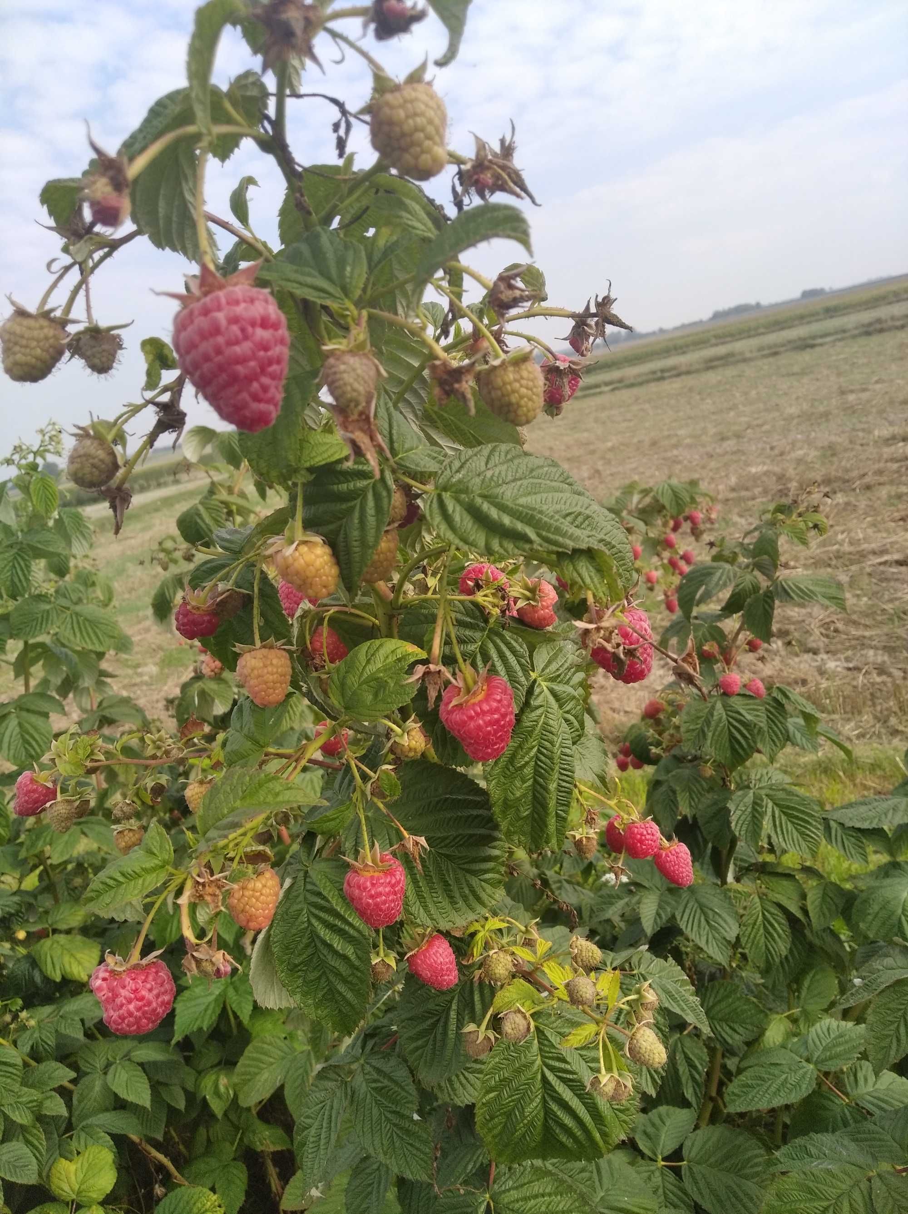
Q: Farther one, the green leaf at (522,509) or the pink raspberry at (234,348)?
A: green leaf
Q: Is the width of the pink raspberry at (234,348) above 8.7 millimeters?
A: yes
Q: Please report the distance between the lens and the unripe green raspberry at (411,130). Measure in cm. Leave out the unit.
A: 19.2
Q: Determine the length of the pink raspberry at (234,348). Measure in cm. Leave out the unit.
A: 3.2
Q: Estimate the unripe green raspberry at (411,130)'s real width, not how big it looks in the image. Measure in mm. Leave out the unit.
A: 15
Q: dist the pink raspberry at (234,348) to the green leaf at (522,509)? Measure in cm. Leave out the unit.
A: 6.9
